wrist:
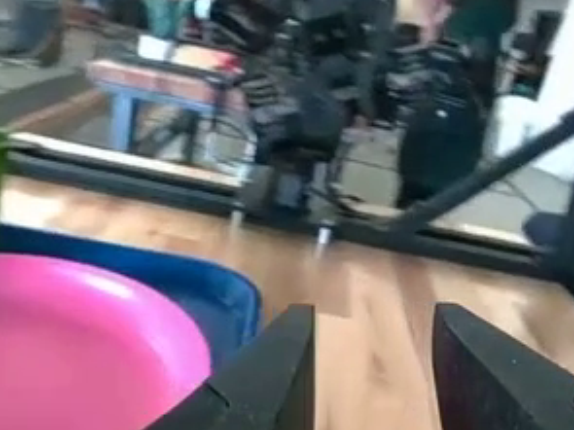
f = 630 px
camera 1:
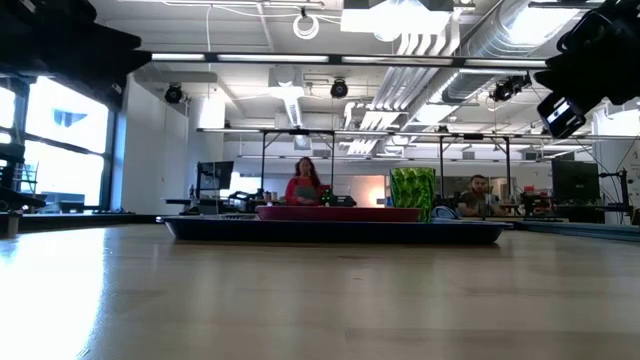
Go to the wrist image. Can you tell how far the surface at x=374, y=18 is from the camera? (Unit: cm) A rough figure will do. The estimated depth of the surface at x=374, y=18 from the camera is 62 centimetres.
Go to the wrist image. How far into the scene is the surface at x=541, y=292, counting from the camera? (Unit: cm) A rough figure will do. As far as I can tell, the surface at x=541, y=292 is 75 centimetres from the camera.
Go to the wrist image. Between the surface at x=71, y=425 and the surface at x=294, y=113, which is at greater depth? Seen from the camera, of the surface at x=71, y=425 and the surface at x=294, y=113 the further one is the surface at x=294, y=113.
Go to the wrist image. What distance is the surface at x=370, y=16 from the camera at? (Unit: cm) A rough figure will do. The scene depth at the surface at x=370, y=16 is 62 centimetres.
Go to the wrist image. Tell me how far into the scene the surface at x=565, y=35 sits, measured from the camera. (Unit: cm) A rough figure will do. From the lens, the surface at x=565, y=35 is about 424 centimetres away.
